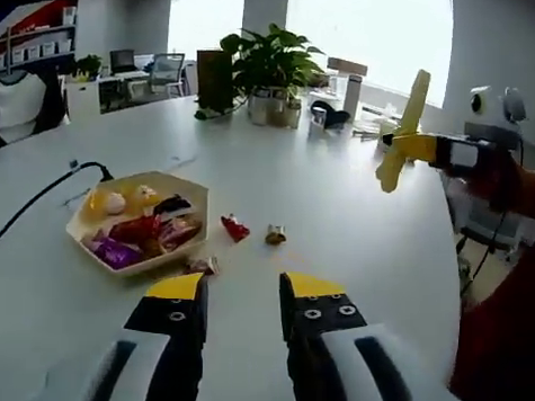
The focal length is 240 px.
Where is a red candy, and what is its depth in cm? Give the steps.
Location: (234, 229)
Opposite edges: (222, 215), (244, 238)
Size in the image = sqrt((244 - 222)**2 + (238 - 215)**2) = 32 px
Actual size ~ 4.4 cm
Distance from the camera = focal length * actual size / size in the image = 240 * 4.4 / 32 = 33.0 cm
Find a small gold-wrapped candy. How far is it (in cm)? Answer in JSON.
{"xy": [276, 235], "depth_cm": 30.8}
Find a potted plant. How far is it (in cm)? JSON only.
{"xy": [267, 71], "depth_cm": 75.4}
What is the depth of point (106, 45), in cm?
366.3
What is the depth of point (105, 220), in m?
0.30
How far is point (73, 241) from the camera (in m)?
0.26
